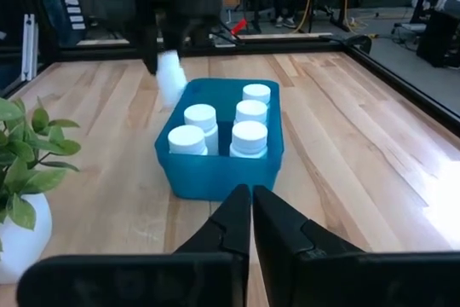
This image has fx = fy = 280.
- Someone wants to drag the teal basket at column 204, row 176 to the white pot at column 24, row 241. Do they drag it right or left in the picture?
- Left.
- relative to the cap at column 200, row 113, is the white pot at column 24, row 241 left or right in the picture?
- Left.
- To place the white pot at column 24, row 241 at the bottle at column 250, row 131, which direction across the image would it travel, left or right?
- Right.
- The white pot at column 24, row 241 is the goal: which vertical direction on screen gets the teal basket at column 204, row 176 there?
- Down.
- Looking from the cap at column 200, row 113 in the image, is the teal basket at column 204, row 176 up or down?
- Down.
- For grasp planning: is the width of the teal basket at column 204, row 176 more than 0.097m? (Y/N)
- Y.
